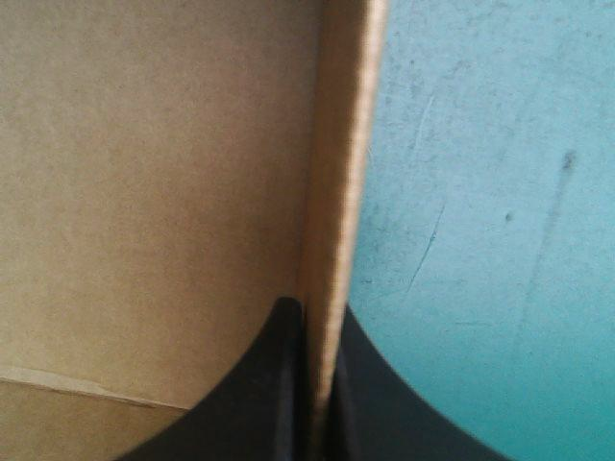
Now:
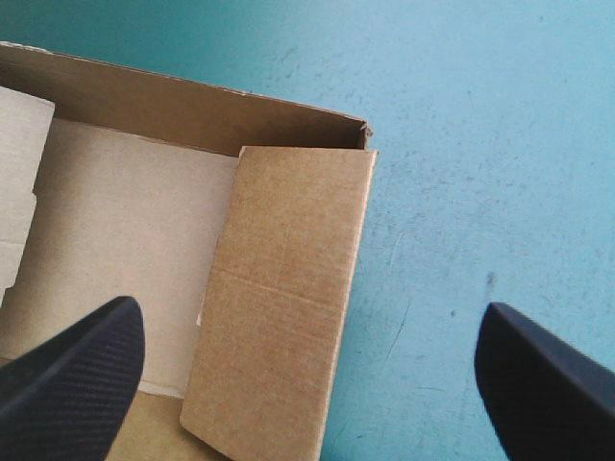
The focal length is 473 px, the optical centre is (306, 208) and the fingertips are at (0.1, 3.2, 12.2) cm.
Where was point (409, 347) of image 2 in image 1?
[443, 269]
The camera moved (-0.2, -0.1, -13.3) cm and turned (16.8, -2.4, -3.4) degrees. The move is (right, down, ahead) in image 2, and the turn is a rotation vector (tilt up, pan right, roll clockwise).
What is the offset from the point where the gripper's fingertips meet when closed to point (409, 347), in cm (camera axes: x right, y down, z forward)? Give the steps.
Same point in image 1: (443, 269)
Lens distortion: small
With the camera's turn undone = (443, 269) rotated by (-16.8, 2.4, 3.4) degrees = (470, 432)
Shift in y = 432 − 347 = 85 px
Pixels from centre = 432 − 208 = 224 px
Depth = (focal length × move down − pixels from centre × move ahead) ÷ shift = (473 × (-0.1) − 224 × (-13.3)) ÷ 85 = (-47.3 − (-2979.2)) ÷ 85 = 2931.9 ÷ 85 = 34.5 cm
Right of the camera = (x − centre x) × depth ÷ focal length = (409 − 306) × 34.5 ÷ 473 = 7.5 cm
Down from the camera = (y − centre y) × depth ÷ focal length = (347 − 208) × 34.5 ÷ 473 = 10.1 cm
Offset = (right, down, depth) − fingertips = (7.5, 10.1, 34.5) − (0.1, 3.2, 12.2) = (7.4, 6.9, 22.3) cm
If I closed now, would that point be between the fingertips? no
